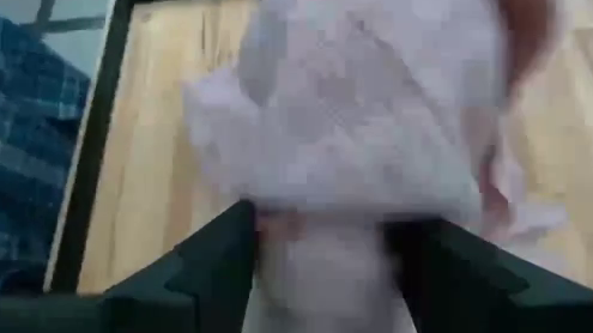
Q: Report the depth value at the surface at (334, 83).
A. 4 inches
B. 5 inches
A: A.
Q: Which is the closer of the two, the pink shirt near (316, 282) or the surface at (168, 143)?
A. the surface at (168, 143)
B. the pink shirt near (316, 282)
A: B.
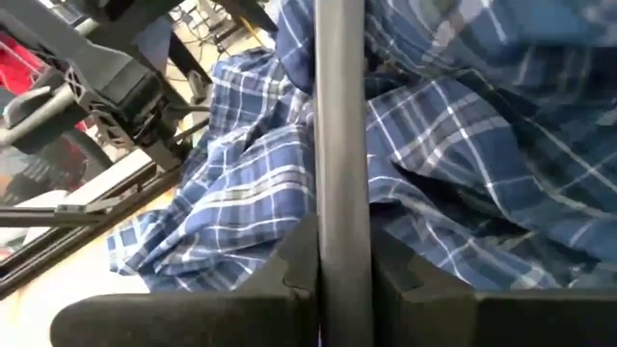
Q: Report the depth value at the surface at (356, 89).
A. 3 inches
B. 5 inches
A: A.
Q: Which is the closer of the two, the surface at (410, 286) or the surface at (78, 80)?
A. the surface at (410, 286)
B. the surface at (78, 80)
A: A.
